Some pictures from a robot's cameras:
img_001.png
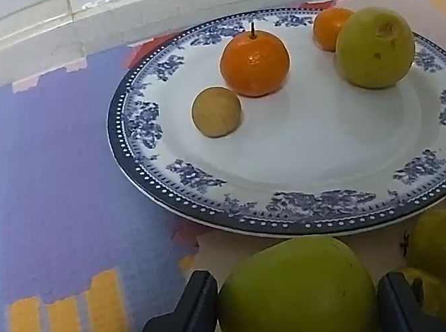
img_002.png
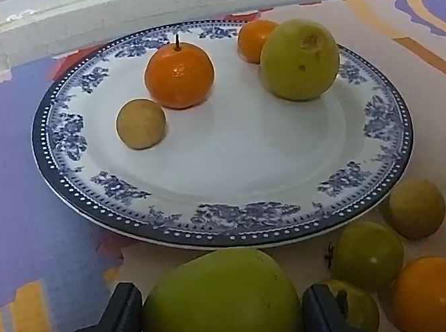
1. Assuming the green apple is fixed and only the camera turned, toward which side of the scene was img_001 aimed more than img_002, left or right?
left
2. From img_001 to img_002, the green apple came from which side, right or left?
right
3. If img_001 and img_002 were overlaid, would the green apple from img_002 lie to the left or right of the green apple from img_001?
left
